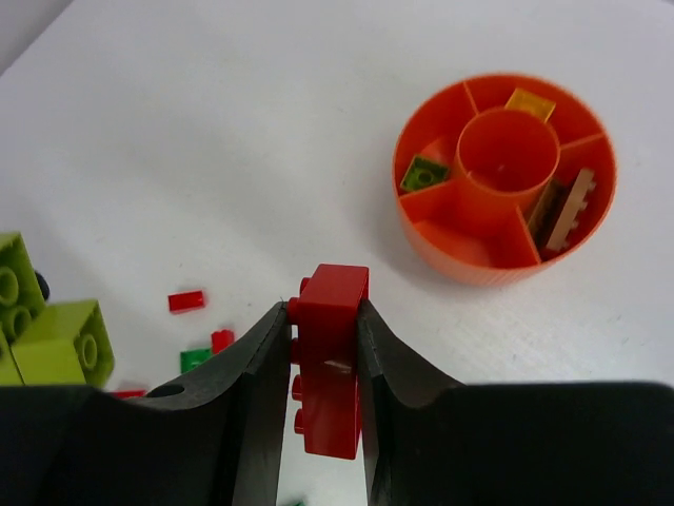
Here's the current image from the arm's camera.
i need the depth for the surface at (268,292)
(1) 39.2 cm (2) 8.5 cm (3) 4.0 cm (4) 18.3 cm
(1)
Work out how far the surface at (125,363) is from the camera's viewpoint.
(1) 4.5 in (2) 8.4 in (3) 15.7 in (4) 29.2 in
(3)
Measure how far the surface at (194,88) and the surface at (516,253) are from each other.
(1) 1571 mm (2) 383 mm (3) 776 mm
(2)
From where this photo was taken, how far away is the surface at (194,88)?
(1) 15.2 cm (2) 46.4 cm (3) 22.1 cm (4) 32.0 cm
(2)
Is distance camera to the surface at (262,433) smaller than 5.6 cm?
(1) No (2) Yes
(1)
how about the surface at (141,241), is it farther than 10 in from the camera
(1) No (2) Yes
(2)
